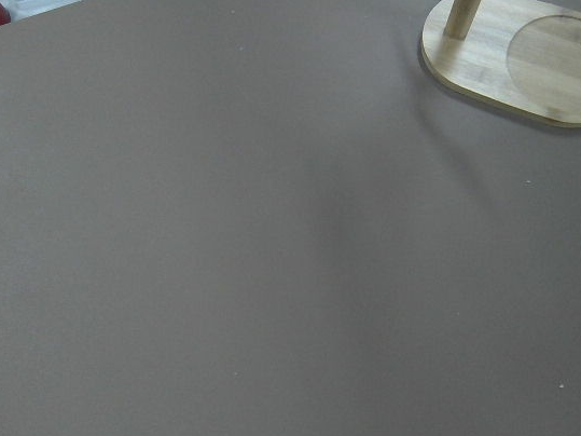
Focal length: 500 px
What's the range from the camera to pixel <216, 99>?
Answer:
It's about 53.0 cm away.
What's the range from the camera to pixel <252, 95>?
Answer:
It's about 52.9 cm away.
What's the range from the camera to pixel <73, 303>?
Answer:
It's about 47.2 cm away.
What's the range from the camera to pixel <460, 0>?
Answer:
It's about 47.9 cm away.
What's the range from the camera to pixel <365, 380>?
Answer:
It's about 43.3 cm away.
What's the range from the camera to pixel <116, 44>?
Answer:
It's about 56.0 cm away.
